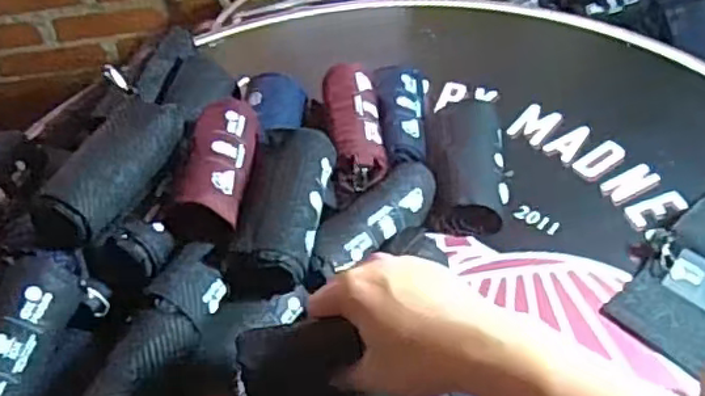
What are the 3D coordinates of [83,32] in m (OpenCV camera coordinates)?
(-0.538, -0.331, 1.478)

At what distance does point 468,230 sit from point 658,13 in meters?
0.753

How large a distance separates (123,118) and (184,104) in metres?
0.121

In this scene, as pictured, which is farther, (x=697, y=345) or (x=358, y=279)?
(x=697, y=345)

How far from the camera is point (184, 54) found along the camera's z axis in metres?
0.790

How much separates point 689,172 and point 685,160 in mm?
17

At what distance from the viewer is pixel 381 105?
0.766 metres

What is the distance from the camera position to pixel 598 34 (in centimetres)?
93.3

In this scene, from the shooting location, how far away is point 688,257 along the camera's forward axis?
26.20 inches

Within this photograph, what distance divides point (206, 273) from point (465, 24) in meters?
0.525

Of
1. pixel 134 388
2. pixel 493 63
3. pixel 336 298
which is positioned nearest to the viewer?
pixel 336 298

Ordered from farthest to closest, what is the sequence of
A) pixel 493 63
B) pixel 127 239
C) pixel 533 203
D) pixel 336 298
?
pixel 493 63 > pixel 533 203 > pixel 127 239 > pixel 336 298

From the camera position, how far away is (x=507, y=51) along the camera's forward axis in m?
0.949

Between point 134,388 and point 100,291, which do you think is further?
point 100,291

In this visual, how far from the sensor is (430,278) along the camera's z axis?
0.462 m

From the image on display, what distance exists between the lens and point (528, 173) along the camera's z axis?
77.9 centimetres

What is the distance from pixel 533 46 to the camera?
94.6cm

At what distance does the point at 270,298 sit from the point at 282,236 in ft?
0.210

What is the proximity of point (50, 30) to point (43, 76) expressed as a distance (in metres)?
0.118

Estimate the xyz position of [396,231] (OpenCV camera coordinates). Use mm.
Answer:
(40, 31, 682)

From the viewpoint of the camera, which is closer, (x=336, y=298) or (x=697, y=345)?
(x=336, y=298)

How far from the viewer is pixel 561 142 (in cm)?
81.3

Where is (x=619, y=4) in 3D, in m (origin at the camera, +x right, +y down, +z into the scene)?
(0.457, -0.331, 1.268)
